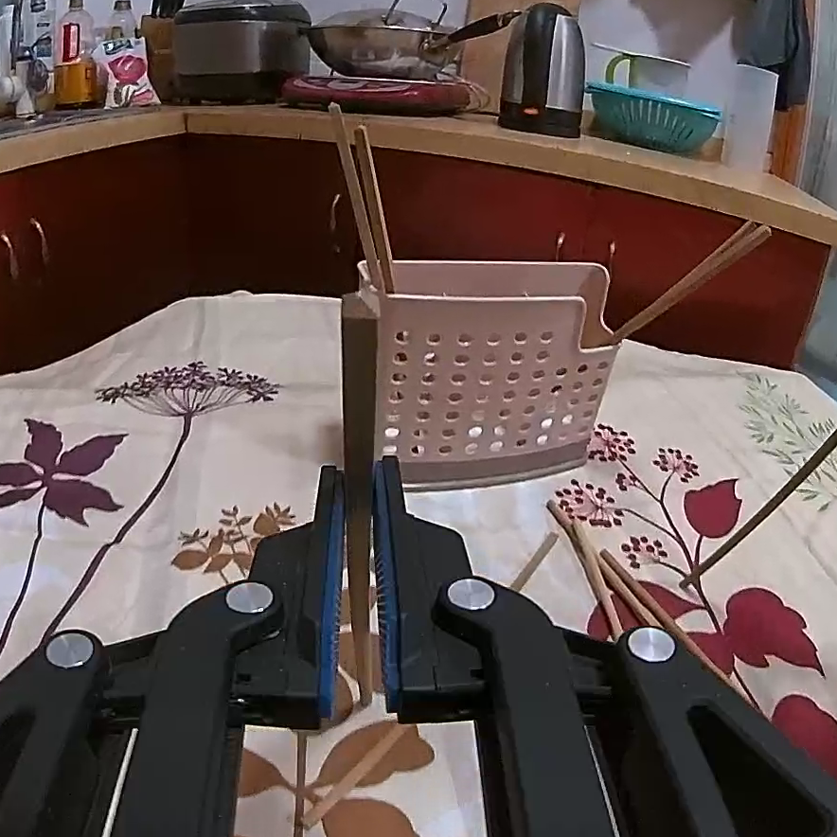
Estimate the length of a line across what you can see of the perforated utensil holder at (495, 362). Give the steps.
Physical span ~ 15.9 cm
Edges: (485, 263), (496, 482)
Span in the image = sqrt((496 - 485)**2 + (482 - 263)**2) = 219 px
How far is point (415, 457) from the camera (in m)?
0.39
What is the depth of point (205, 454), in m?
0.42
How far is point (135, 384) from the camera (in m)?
0.52
